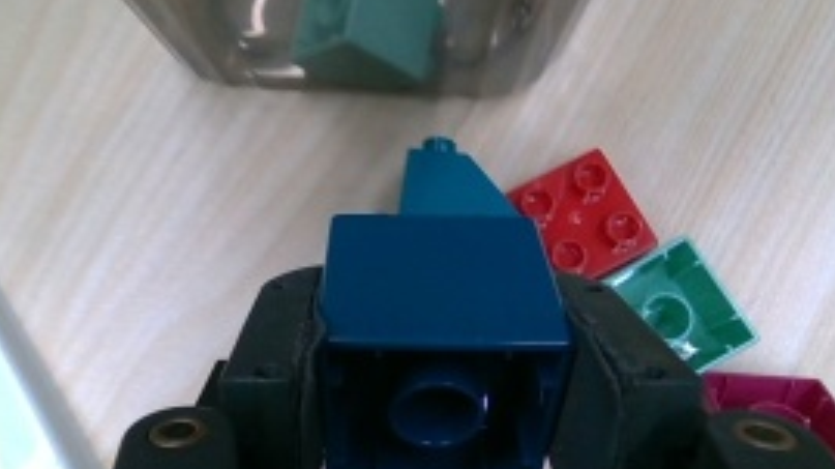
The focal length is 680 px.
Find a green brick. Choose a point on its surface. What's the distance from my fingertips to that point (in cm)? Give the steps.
Where the fingertips would meet: pixel (432, 336), depth ≈ 11.4 cm
Green brick: pixel (668, 284), depth ≈ 17.8 cm
Ahead = object depth - fingertip depth = 17.8 - 11.4 = 6.4 cm
Right of the fingertips ≈ 6.8 cm
Down from the fingertips ≈ -1.0 cm
Straight-line distance = √(ahead² + right² + down²) = √(6.4² + 6.8² + (-1.0)²) = 9.4 cm
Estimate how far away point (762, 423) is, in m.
0.07
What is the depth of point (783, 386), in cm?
17.7
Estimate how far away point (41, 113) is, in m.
0.22
